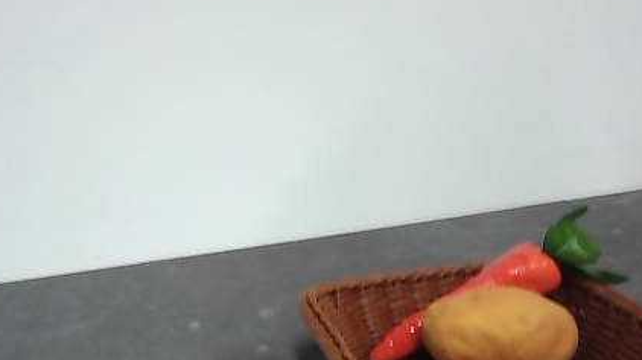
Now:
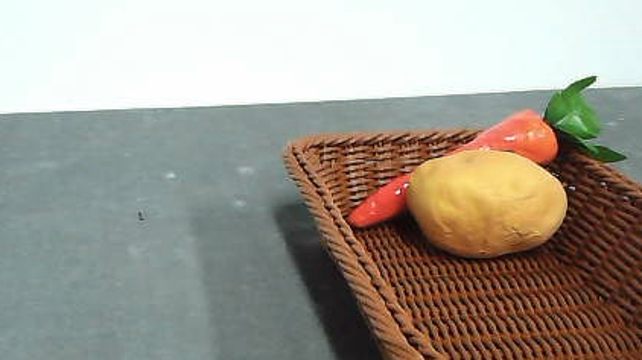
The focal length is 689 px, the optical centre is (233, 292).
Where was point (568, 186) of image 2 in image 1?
[577, 311]
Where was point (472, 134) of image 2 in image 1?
[477, 268]
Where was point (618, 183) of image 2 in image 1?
[624, 307]
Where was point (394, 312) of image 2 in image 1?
out of view
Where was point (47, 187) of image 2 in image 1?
[80, 349]
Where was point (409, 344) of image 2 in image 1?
out of view
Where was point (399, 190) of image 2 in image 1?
[413, 329]
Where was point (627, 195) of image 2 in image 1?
[635, 318]
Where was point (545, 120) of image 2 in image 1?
[545, 251]
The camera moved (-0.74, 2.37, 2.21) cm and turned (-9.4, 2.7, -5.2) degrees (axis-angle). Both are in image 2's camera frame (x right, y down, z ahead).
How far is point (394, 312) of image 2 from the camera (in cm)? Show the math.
Match in image 1: out of view, so can't triangulate
Depth by eye: about 29.0 cm
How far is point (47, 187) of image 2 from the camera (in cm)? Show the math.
Match in image 1: (80, 349)
Lens distortion: small
With the camera's turn undone = (80, 349) rotated by (9.4, -2.7, 5.2) degrees = (46, 220)
Disparity in y = 220 - 187 = 33 px
Pixels from centre = 220 - 292 = -72 px
Depth = (focal length * move down - pixels from centre * move ahead) / disparity = (689 * 2.37 - (-72) * 2.21) / 33 = (1632.93 - (-159.12)) / 33 = 1792.05 / 33 = 54.3 cm
